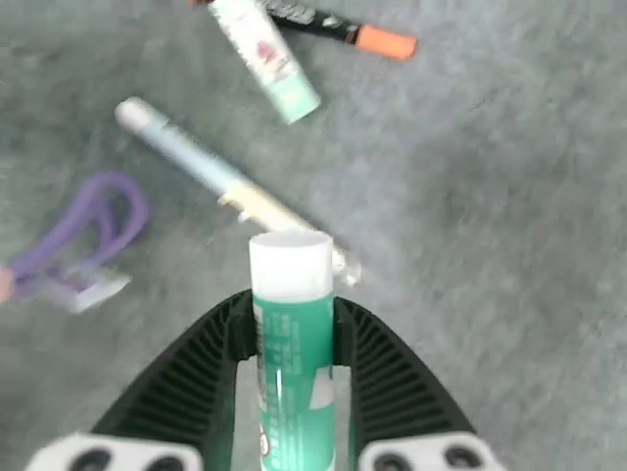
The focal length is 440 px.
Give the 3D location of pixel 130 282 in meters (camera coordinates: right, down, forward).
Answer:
(-0.097, 0.028, 0.243)

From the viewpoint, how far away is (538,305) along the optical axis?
0.823 feet

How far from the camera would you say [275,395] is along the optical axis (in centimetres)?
12.1

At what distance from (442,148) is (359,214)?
2.12 inches

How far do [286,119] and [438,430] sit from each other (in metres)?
0.172

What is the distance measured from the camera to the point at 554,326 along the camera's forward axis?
254 millimetres

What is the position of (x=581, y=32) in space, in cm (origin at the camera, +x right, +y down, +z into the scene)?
(13.4, -9.7, 21.8)

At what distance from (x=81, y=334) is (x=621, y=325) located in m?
0.306

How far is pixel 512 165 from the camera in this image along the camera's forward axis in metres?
0.232

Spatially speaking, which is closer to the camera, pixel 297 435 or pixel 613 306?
pixel 297 435

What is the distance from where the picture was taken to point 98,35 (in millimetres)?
210

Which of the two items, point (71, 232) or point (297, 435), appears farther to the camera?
point (71, 232)

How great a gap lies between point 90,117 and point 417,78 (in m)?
0.162

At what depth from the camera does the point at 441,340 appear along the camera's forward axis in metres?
0.255

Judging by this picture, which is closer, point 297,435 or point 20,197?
point 297,435

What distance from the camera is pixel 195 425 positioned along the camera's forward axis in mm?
84

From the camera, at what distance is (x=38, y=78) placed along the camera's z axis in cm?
21.5

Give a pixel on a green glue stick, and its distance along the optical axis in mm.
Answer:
(291, 325), 116 mm

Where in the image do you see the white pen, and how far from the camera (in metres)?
(211,177), 0.223 metres
